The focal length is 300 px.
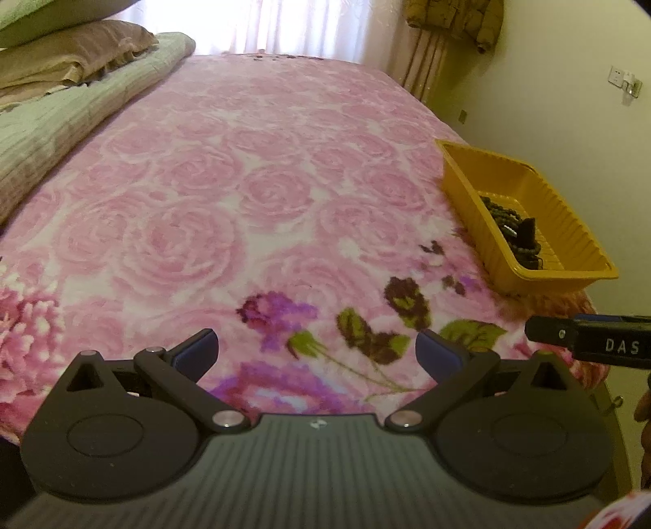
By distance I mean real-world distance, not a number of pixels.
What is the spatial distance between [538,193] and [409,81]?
1.725 meters

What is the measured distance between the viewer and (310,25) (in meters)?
1.420

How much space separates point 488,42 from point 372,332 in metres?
1.905

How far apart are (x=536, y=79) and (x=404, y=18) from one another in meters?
0.877

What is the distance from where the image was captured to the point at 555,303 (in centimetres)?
27.9

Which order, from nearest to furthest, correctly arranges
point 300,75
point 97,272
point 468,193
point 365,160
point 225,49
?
1. point 97,272
2. point 468,193
3. point 365,160
4. point 300,75
5. point 225,49

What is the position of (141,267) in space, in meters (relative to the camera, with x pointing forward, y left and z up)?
(0.235, 0.155, -0.008)

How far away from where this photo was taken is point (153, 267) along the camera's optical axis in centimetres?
23.9

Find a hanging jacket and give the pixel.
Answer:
(459, 16)

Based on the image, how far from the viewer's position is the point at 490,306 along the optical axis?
0.263m

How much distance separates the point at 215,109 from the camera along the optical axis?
0.551 m

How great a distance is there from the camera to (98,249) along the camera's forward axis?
238mm

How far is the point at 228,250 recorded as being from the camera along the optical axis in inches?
10.59

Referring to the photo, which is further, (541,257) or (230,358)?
(541,257)

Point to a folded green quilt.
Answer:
(73, 121)

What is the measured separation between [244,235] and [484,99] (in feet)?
6.218

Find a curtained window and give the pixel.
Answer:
(284, 24)

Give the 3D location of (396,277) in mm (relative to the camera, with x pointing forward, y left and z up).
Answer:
(275, -73, -18)

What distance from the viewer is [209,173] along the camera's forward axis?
0.359 meters

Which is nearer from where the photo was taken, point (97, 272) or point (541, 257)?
point (97, 272)
